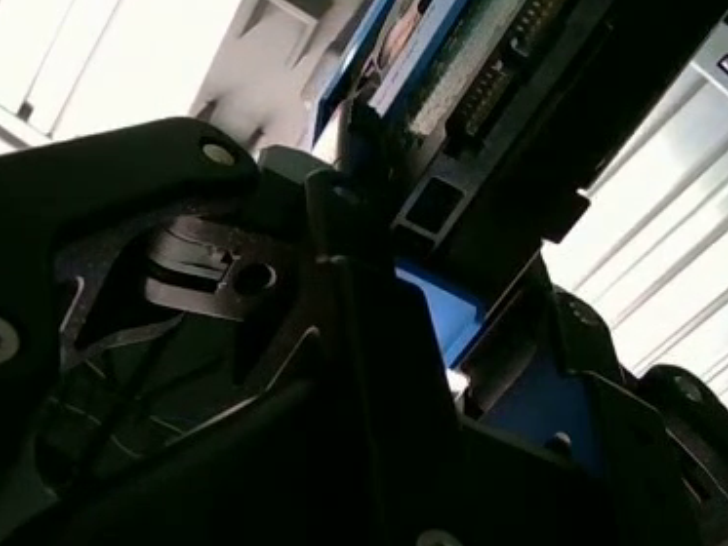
9 inches — is point (563, 273) closer than that to the camera? Yes or no?
No.

depth of point (465, 209)
Tell me briefly.
4.9 inches or so.

Compare the depth of point (566, 22) and point (194, 517); which is closer to the camera? Tell me briefly.
Point (194, 517) is closer.

From the camera, how far is point (94, 22)? Tell me briefly.
Looks like 18.2 inches.

At what distance from the camera does point (490, 318) appear? Tell me briefly.
Looks like 5.3 inches.

What's the straight distance from point (94, 22) over to point (490, 318)? Tell me briefly.
About 16.0 inches apart.

